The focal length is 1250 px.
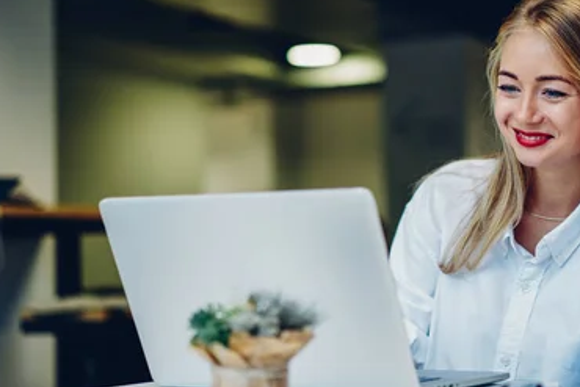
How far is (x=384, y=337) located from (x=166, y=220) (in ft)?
0.96

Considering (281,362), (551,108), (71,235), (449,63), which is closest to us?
(281,362)

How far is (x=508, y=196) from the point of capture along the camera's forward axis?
6.76ft

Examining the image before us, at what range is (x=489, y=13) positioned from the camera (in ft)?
30.8

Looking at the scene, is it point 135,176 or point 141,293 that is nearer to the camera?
point 141,293

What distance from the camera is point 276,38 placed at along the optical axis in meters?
11.7

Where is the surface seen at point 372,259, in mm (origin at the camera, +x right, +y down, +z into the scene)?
(85, 68, 1279)

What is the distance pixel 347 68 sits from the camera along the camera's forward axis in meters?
13.0

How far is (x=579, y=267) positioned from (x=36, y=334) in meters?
4.80

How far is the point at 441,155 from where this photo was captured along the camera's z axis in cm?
1038

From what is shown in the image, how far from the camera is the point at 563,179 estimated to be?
208cm

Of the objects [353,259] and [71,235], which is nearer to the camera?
[353,259]

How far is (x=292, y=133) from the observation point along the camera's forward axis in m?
13.8

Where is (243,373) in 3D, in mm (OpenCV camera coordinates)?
(-47, 185, 1281)

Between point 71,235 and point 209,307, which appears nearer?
point 209,307

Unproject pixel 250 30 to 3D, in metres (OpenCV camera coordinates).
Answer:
(-0.36, -1.48, 11.27)

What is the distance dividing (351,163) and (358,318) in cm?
1221

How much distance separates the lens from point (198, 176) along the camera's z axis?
1297cm

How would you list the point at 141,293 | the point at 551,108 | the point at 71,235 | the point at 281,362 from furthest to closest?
the point at 71,235 → the point at 551,108 → the point at 141,293 → the point at 281,362

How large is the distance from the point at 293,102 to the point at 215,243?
12464mm

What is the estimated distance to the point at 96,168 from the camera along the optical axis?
11283 millimetres

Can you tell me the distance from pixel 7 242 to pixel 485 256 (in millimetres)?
4699

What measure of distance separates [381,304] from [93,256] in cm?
1045
